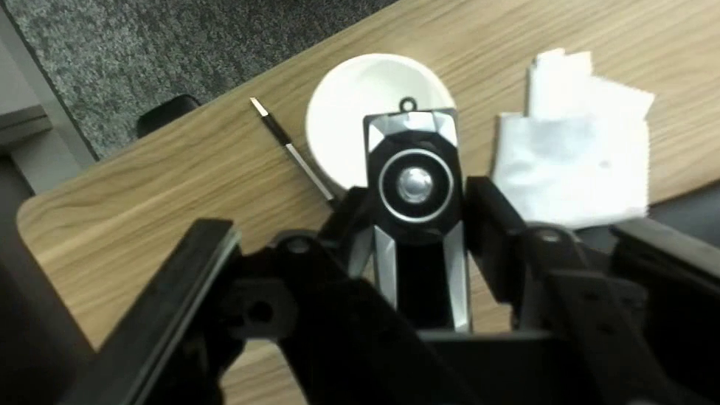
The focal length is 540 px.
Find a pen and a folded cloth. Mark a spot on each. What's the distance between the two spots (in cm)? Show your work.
Pen: pixel (293, 153), depth ≈ 44.4 cm
Folded cloth: pixel (579, 160), depth ≈ 40.1 cm
Gap across the image ≈ 21.5 cm
Depth gap = 44.4 - 40.1 = 4.3 cm
Distance = sqrt(gap across the image^2 + depth gap^2) = sqrt(21.5^2 + 4.3^2) = 21.9 cm
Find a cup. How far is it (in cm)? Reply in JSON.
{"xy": [346, 118], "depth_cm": 32.8}
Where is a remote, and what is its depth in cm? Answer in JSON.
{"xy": [415, 184], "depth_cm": 16.5}
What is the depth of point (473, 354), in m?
0.092
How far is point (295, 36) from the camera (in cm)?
115.7
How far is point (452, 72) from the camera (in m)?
0.420
